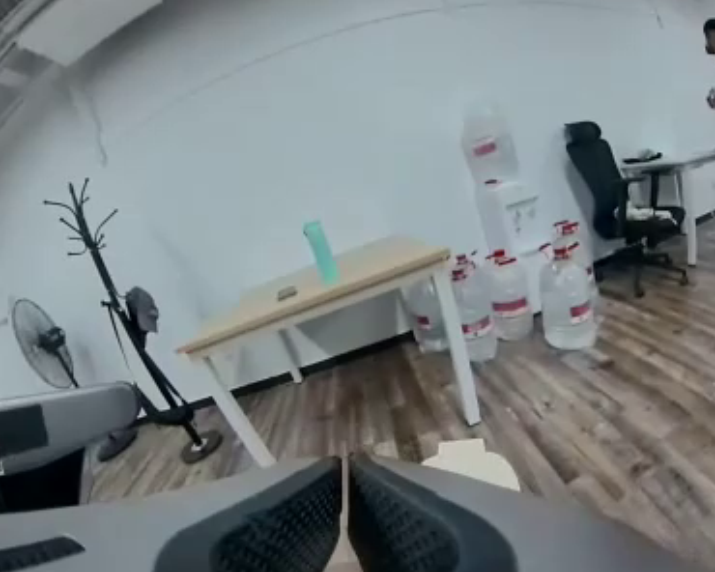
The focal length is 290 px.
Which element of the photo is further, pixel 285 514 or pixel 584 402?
pixel 584 402

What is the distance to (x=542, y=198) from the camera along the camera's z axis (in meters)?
2.124

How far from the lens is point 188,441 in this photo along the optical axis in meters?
1.824

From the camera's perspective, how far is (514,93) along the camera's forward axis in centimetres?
196.9

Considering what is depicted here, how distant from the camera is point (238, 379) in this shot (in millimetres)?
2290

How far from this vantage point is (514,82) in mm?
1950

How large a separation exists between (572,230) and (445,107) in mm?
1233

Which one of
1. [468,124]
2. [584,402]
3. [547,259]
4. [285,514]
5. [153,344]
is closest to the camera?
[285,514]

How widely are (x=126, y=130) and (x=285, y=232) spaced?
159.9cm

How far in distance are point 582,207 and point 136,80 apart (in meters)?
3.765

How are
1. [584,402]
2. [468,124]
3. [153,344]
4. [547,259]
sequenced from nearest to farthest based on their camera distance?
[584,402], [547,259], [468,124], [153,344]

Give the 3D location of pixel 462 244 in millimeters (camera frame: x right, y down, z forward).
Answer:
(784, -315, 2156)

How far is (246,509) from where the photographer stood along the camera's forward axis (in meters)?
0.060

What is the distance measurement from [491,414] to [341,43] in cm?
253.2

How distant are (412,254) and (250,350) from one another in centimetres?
168.7

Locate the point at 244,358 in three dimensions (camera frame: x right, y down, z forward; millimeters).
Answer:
(-928, 591, 2261)

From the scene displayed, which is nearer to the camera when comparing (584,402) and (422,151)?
(584,402)

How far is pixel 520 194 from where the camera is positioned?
180.6 cm

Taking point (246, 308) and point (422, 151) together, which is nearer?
point (246, 308)

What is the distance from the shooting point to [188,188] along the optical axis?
6.474ft

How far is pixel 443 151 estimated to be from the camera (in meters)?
2.025

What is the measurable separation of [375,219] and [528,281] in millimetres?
1146

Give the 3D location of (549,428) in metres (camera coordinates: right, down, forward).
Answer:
(0.826, 0.579, 1.053)
